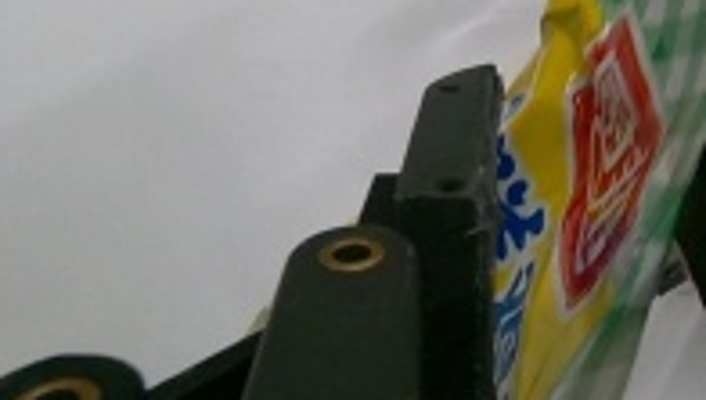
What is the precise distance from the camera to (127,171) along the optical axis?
11.19 inches

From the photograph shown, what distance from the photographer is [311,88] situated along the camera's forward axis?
32.3 cm

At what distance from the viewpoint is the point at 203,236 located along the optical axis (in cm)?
28.0

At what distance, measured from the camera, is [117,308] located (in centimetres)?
26.1

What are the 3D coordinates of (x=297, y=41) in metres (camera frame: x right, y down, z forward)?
(-0.022, -0.066, 0.333)

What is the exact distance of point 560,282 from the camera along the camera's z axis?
3.87 inches

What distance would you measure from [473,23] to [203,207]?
163mm

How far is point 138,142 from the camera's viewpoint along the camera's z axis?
0.291 metres

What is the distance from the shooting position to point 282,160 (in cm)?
30.3

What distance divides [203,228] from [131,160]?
34mm

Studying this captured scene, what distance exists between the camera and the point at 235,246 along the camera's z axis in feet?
0.922

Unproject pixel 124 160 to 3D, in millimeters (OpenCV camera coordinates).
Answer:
(-76, -14, 286)

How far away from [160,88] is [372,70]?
0.283 feet

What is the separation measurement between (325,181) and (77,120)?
87 millimetres

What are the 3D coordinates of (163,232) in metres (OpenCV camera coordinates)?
(-0.060, 0.010, 0.277)

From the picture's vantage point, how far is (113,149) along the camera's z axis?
287 mm

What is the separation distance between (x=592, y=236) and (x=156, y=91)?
0.234 meters

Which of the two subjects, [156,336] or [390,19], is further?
[390,19]

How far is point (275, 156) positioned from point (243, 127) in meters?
0.017
